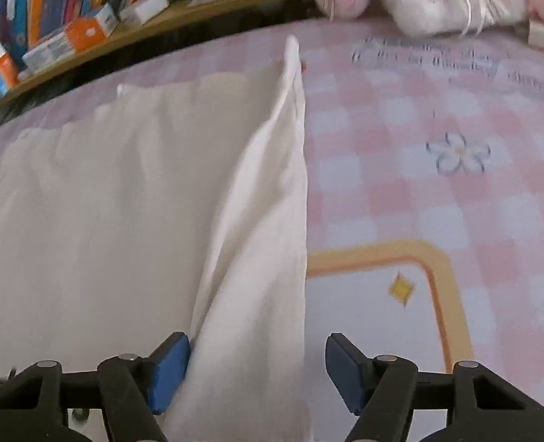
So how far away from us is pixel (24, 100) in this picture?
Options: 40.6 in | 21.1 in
21.1 in
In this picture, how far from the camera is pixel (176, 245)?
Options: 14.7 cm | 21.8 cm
21.8 cm
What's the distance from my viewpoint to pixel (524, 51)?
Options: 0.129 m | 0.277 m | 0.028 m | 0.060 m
0.277 m
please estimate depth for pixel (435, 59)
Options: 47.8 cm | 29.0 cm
29.0 cm
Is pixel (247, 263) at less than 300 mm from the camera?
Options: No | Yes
Yes
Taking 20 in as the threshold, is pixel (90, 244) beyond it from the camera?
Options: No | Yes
No
